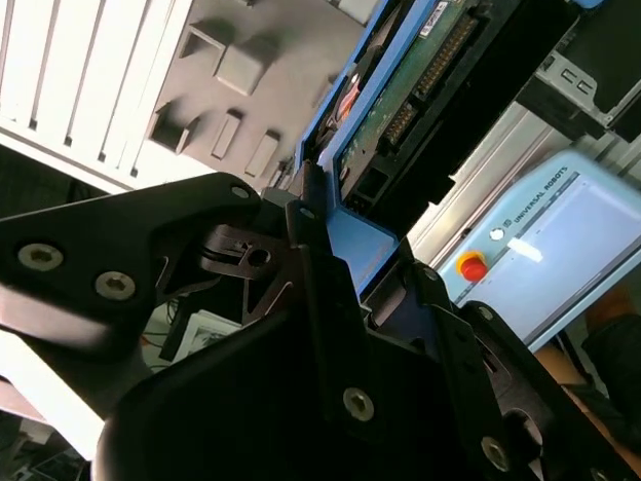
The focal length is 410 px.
Depth of pixel column 441, row 139 from the viewer? [meters] Round it. Number only. Answer: 0.12
Depth of pixel column 209, row 214 from the viewer? [meters] Round it. Number only. Answer: 0.10
Depth of pixel column 415, row 458 from the viewer? [meters] Round it. Number only. Answer: 0.07
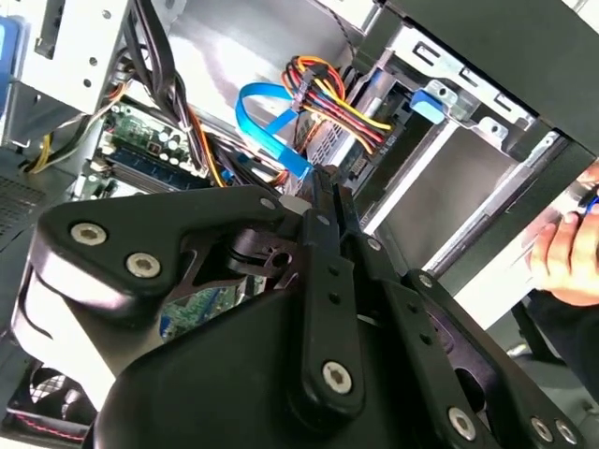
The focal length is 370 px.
Depth of pixel column 421, row 135 from the viewer? [meters] Round it. Number only. Answer: 0.19
Depth of pixel column 233, row 424 from the viewer? [meters] Round it. Number only. Answer: 0.06
Depth of pixel column 538, row 122 from the viewer? [meters] Round it. Number only. Answer: 0.17
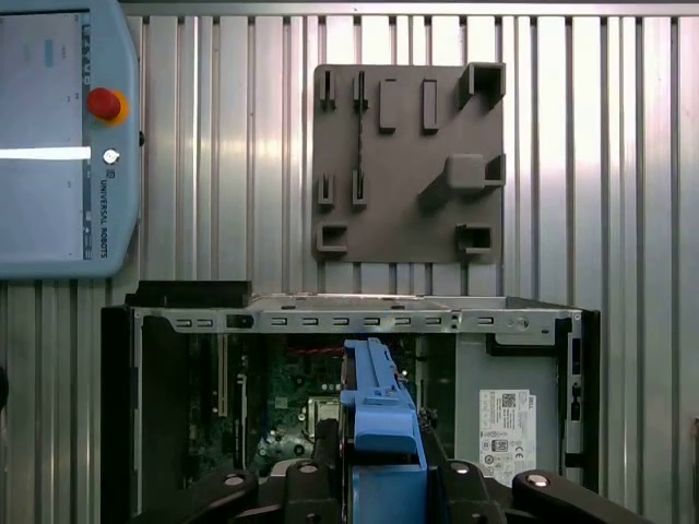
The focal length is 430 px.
Depth of pixel column 530, row 121 from the viewer? [meters] Round it. Number only. Answer: 0.48
Depth of pixel column 110, row 21 from the viewer? [meters] Round it. Number only. Answer: 0.44
Depth of pixel column 593, row 270 from the viewer? [meters] Round it. Number only. Answer: 0.48
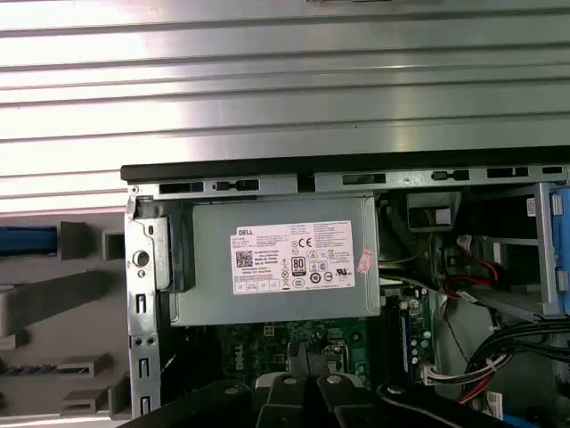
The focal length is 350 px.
Depth of pixel column 431, row 91 from the viewer? [meters] Round it. Number only. Answer: 0.39
Depth of pixel column 368, row 379 from the viewer? [meters] Round it. Number only. Answer: 0.36
Depth of pixel column 79, row 74 from the viewer? [meters] Round it. Number only. Answer: 0.38
